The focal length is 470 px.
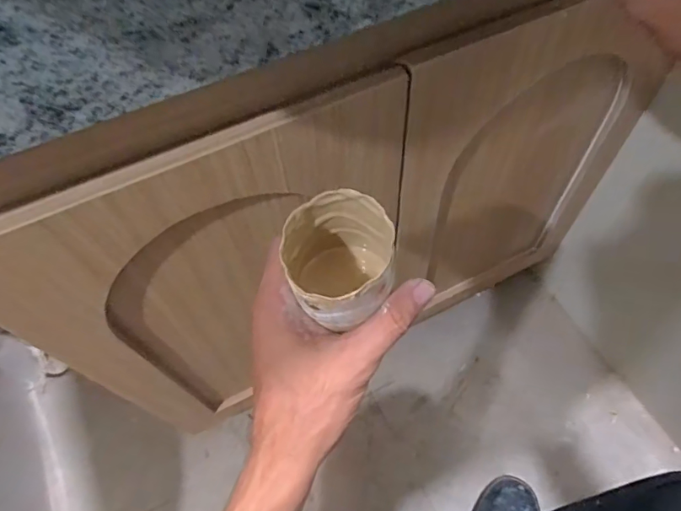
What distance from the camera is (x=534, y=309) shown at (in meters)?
0.913

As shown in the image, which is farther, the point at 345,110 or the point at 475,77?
the point at 475,77

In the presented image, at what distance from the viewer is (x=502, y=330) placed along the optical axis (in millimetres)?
892

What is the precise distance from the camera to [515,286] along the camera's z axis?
93.4 cm

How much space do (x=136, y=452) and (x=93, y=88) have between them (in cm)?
73.8

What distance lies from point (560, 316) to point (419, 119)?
2.169 ft

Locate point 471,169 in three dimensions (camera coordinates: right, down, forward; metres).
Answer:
(0.147, -0.096, 0.523)

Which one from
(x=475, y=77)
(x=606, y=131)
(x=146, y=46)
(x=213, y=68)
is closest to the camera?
(x=146, y=46)

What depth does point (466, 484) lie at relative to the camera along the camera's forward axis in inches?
30.45

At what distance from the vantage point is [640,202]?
0.649m

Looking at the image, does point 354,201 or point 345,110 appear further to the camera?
point 345,110

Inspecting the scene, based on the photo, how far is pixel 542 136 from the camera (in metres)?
0.546

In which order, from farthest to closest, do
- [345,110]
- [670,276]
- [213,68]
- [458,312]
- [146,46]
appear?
[458,312]
[670,276]
[345,110]
[213,68]
[146,46]

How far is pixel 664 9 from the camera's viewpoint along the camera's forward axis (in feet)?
0.819

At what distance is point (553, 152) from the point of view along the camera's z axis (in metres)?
0.595

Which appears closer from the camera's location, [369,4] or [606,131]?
[369,4]

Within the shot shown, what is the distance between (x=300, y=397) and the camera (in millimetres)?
256

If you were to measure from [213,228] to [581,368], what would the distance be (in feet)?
2.467

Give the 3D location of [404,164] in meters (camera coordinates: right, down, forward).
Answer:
(0.060, -0.085, 0.441)

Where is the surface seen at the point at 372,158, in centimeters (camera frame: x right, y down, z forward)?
(2.8, -8.4, 40.6)

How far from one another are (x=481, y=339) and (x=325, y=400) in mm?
690

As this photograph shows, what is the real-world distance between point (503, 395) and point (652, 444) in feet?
0.798

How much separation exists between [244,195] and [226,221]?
0.122ft
